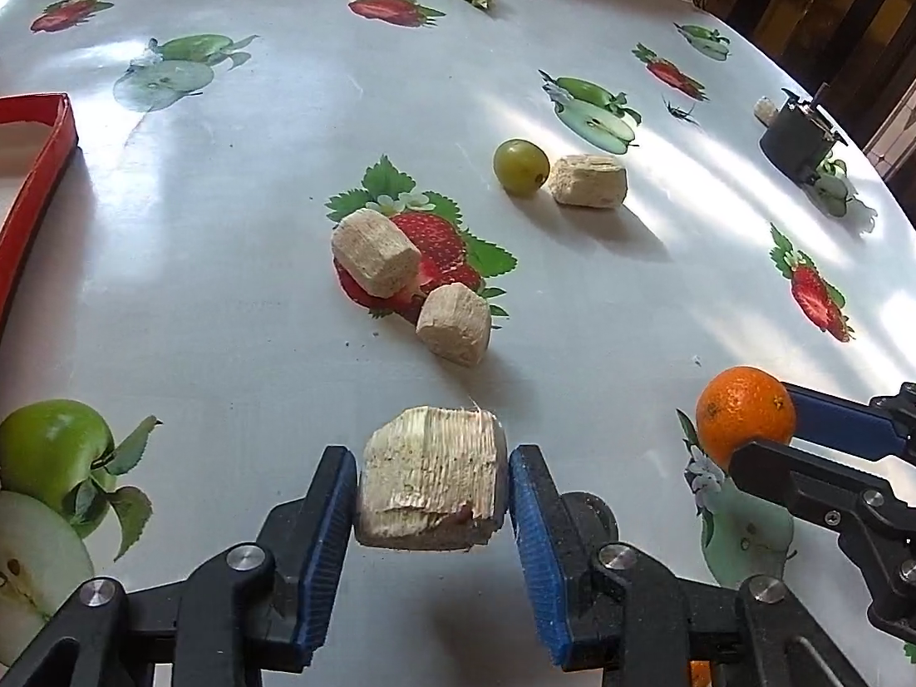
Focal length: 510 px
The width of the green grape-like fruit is 28mm.
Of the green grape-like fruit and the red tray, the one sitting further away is the green grape-like fruit.
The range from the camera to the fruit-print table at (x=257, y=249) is 191mm.
